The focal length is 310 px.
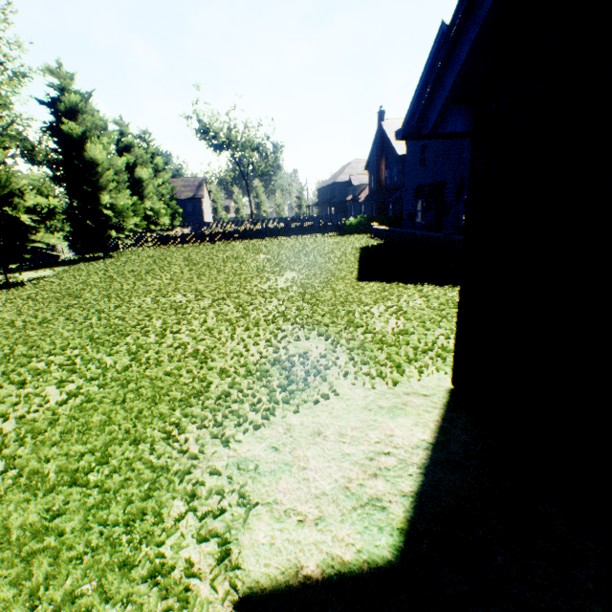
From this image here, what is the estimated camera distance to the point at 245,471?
3027 millimetres

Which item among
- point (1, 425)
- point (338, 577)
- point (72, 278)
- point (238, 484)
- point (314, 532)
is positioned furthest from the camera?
point (72, 278)

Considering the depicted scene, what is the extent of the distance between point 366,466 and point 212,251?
802 inches

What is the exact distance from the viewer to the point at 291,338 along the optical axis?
6.09m

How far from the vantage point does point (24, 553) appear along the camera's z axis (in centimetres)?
235

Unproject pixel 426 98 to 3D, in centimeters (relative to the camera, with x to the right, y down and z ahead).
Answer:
(127, -218, 320)

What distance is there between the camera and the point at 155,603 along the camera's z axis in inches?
78.6

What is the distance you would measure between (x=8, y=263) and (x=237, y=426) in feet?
49.8

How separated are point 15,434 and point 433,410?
202 inches

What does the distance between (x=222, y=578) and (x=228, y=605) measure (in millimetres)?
180

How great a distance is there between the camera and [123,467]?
3.07m

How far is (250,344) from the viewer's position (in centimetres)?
595

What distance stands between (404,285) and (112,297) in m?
9.46

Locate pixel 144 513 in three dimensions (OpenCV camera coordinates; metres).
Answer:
(-1.39, 1.79, 2.64)

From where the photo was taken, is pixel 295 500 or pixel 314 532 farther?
pixel 295 500

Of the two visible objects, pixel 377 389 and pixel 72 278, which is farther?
pixel 72 278

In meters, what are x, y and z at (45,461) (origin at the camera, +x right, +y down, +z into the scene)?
(-2.79, 1.67, 3.28)

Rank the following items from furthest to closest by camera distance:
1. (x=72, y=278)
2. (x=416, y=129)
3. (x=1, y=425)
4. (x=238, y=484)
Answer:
(x=72, y=278), (x=1, y=425), (x=416, y=129), (x=238, y=484)

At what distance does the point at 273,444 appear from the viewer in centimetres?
336

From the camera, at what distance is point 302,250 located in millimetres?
19047

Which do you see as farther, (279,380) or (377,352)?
(377,352)

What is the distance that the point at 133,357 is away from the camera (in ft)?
18.6

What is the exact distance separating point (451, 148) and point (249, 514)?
19983mm
